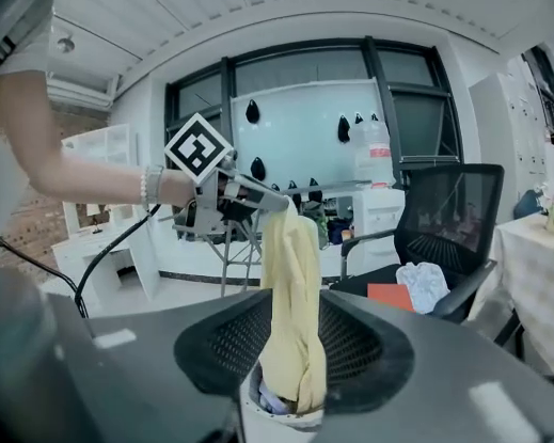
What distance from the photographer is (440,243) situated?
1.570ft

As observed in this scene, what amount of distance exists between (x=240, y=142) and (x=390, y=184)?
150.1cm

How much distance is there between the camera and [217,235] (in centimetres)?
191.1

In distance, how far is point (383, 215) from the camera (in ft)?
2.970

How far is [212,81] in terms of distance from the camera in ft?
5.291

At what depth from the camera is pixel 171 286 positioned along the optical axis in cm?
164.8

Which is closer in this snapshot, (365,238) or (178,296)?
(365,238)

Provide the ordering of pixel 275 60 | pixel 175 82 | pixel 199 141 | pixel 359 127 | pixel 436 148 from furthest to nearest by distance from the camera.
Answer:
pixel 175 82 → pixel 275 60 → pixel 436 148 → pixel 359 127 → pixel 199 141

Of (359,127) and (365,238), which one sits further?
(359,127)

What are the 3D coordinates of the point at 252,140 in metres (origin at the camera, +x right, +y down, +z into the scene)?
(-0.274, -0.860, 1.605)

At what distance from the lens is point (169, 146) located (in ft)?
0.532

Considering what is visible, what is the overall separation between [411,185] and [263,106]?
5.211 feet

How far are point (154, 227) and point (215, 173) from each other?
2.091m

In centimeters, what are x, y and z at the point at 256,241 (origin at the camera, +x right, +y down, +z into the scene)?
(-10.4, 10.3, 82.4)

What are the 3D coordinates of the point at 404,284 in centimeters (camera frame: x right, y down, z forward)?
(53.7, 28.3, 55.7)

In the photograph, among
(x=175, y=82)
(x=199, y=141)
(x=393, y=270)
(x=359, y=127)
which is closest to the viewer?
(x=199, y=141)

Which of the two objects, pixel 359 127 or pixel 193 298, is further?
pixel 193 298

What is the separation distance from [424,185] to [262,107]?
1647mm

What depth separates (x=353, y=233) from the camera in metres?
1.296

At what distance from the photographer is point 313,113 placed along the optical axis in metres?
1.401

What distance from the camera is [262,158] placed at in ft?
5.336

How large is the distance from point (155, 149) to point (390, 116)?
2.591 meters

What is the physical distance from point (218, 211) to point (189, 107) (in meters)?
2.443
